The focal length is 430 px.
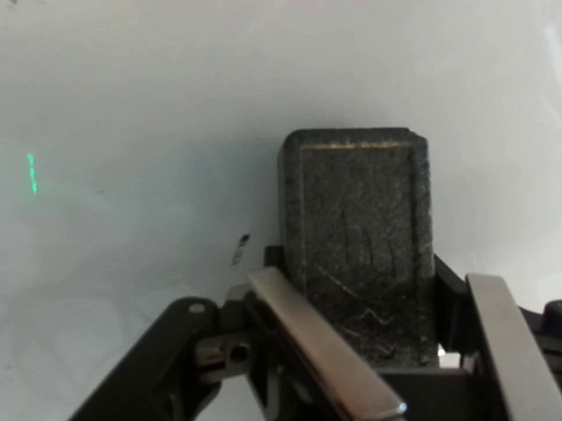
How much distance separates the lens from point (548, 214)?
0.182m

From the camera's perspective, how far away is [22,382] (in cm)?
16.5

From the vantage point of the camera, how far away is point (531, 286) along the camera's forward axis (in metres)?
0.180

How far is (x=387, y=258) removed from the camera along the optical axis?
0.459 ft

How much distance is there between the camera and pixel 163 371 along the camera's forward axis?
86 millimetres

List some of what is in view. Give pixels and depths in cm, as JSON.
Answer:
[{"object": "dark grey block eraser", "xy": [357, 199], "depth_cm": 14.1}]

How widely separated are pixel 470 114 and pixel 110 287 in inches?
6.46

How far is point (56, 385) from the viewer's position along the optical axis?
16.6 cm

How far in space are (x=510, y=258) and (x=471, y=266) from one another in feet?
0.055

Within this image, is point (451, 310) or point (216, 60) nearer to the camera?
point (451, 310)

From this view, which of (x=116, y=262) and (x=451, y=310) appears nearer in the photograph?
(x=451, y=310)

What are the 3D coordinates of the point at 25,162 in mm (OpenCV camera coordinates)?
(-101, -19, 168)

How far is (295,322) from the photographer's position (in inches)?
3.94

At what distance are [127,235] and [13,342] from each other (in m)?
0.060

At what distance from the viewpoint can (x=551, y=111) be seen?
0.185m

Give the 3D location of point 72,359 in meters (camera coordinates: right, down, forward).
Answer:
(-0.082, 0.058, 0.166)

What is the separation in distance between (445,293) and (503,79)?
10.2 cm
